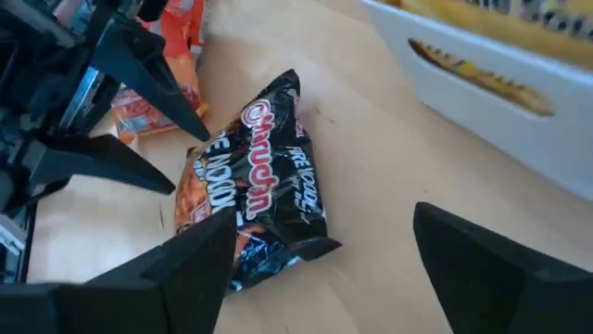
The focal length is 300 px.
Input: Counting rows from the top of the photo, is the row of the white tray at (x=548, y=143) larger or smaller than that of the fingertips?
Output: Smaller
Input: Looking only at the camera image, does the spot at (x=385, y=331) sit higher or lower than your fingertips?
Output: Lower
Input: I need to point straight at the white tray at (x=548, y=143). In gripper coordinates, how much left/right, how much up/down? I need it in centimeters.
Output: 7.8 to the right / 2.7 up
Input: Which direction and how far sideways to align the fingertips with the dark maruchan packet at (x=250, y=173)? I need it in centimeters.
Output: 3.8 to the left
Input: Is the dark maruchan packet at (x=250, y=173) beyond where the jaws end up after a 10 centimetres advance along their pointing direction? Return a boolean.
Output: False
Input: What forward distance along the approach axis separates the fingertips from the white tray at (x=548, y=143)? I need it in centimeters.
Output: 0.6
